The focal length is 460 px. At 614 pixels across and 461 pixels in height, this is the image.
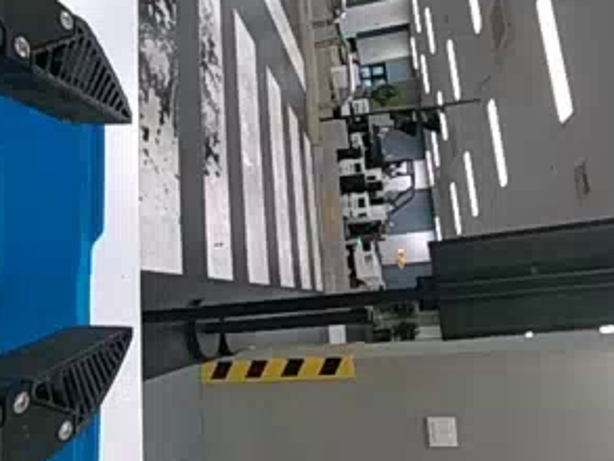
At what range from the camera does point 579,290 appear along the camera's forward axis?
4.716ft

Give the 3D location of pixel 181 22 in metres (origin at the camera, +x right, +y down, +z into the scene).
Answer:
(-0.732, -1.212, 2.579)

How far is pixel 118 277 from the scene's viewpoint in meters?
0.475

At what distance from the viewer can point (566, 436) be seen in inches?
78.58

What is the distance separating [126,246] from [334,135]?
714.9cm

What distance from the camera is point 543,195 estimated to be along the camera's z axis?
493.8 cm

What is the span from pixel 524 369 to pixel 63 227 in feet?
7.140

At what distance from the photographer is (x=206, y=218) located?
8.731 ft

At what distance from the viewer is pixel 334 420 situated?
219.1 cm

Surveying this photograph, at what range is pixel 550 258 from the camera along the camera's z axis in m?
1.482

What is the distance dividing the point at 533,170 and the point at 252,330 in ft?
13.593

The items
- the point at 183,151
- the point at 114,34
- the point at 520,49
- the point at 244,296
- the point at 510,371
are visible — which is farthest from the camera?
the point at 520,49

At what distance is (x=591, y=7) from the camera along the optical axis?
3471 mm

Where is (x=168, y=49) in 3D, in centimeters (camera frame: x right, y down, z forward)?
(-74.7, -97.8, 239.5)

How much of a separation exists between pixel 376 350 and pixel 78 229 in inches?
89.27

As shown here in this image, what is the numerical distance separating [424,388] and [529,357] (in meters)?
0.482

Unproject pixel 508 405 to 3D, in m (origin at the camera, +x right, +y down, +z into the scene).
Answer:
(0.888, 0.776, 2.058)

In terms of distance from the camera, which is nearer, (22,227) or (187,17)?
(22,227)

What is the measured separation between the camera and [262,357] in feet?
7.872

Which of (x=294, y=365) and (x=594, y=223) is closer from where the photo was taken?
(x=594, y=223)

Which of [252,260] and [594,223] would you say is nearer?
[594,223]

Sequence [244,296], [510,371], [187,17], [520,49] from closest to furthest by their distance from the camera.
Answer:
[510,371]
[187,17]
[244,296]
[520,49]

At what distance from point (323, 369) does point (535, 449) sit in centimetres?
97.1
